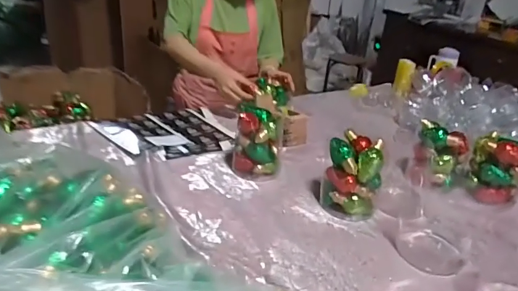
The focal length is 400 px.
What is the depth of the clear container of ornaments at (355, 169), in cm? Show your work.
Endpoints: (361, 134), (343, 218)
Actual span ≈ 18.7 cm
Span in the image = √((361 − 343)² + (218 − 134)²) = 86 px
Distance = focal length × actual span / span in the image = 400 × 18.7 / 86 = 87.0 cm
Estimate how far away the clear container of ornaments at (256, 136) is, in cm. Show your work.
Endpoints: (263, 108), (253, 177)
Actual span ≈ 17.2 cm
Span in the image = √((263 − 253)² + (177 − 108)²) = 70 px
Distance = focal length × actual span / span in the image = 400 × 17.2 / 70 = 98.3 cm
